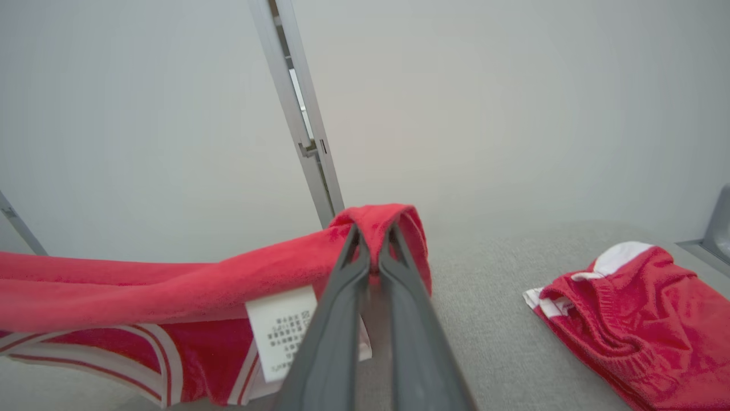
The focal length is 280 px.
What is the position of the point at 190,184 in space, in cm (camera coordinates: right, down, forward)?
(-46.5, -5.1, 74.0)

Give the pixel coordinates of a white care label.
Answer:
[282, 331]

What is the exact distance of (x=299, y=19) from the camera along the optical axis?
1.829 ft

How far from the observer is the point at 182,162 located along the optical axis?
2.345 feet

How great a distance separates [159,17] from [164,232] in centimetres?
56.4

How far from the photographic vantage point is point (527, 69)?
0.565 meters

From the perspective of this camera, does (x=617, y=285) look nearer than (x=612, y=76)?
Yes

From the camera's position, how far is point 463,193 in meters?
0.691

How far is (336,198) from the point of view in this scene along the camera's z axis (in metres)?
0.728

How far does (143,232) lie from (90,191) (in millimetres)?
181

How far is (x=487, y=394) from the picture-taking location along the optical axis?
0.739 feet

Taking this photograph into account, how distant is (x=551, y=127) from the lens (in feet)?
1.994

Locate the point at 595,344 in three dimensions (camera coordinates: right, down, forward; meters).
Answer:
(0.187, 0.114, 0.219)

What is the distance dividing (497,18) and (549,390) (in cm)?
60.7

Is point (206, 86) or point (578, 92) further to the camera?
point (206, 86)

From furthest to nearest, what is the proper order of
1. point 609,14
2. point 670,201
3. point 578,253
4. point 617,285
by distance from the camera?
point 670,201, point 609,14, point 578,253, point 617,285

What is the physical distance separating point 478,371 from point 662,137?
724mm

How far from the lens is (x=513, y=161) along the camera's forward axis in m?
0.647
